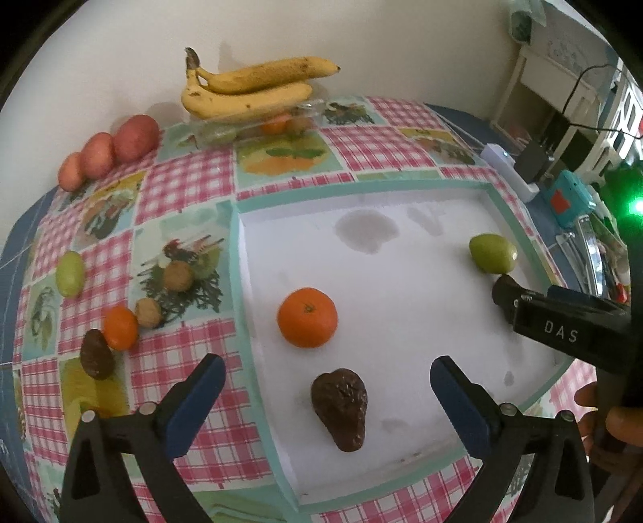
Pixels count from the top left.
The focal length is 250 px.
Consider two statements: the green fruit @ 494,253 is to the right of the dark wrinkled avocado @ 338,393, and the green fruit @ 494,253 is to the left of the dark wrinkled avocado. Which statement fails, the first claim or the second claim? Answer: the second claim
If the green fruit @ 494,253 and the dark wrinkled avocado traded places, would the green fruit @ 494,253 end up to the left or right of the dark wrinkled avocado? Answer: left
